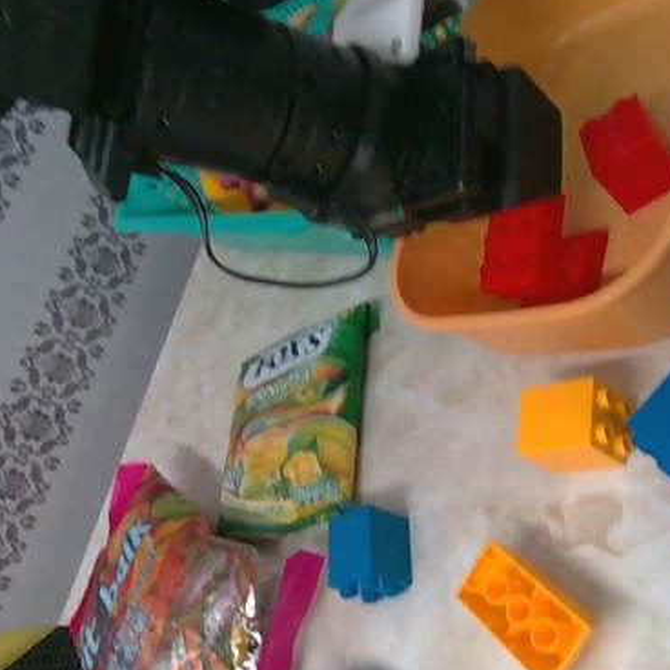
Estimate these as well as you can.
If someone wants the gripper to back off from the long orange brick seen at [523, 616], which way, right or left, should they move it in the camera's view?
left
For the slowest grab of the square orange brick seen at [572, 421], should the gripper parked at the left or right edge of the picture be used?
left
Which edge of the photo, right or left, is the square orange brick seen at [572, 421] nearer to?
right
